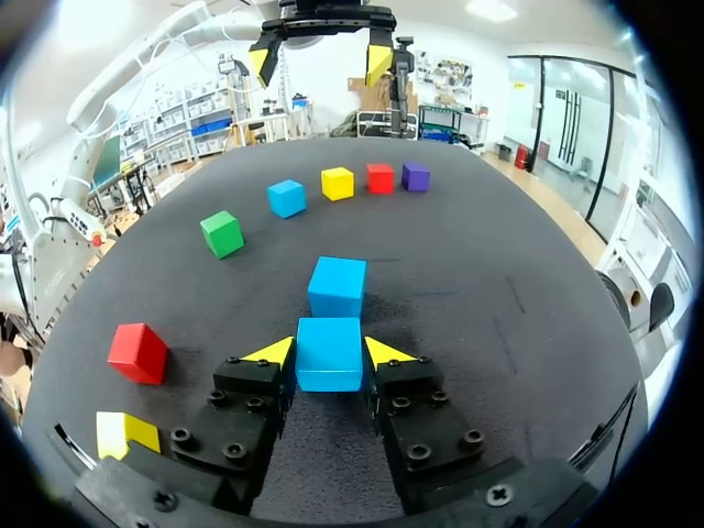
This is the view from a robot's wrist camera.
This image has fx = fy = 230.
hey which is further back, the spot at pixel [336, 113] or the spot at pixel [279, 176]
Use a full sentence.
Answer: For the spot at pixel [336, 113] versus the spot at pixel [279, 176], the deeper object is the spot at pixel [336, 113].
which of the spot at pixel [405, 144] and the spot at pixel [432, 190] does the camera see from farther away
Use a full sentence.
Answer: Comparing the spot at pixel [405, 144] with the spot at pixel [432, 190], the object at greater depth is the spot at pixel [405, 144].
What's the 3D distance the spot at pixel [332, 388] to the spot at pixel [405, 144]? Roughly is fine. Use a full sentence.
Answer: Going straight from the spot at pixel [332, 388] to the spot at pixel [405, 144] covers 55 centimeters.
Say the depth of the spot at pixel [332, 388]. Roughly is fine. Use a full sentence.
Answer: The spot at pixel [332, 388] appears at a camera distance of 9 centimeters.
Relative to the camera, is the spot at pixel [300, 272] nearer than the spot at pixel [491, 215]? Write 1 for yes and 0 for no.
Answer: 1
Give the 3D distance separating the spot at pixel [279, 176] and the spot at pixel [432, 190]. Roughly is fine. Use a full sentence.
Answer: The spot at pixel [279, 176] and the spot at pixel [432, 190] are 23 centimeters apart.
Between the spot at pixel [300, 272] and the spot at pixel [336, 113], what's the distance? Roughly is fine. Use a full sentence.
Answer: Taking depth into account, the spot at pixel [300, 272] and the spot at pixel [336, 113] are 417 centimeters apart.
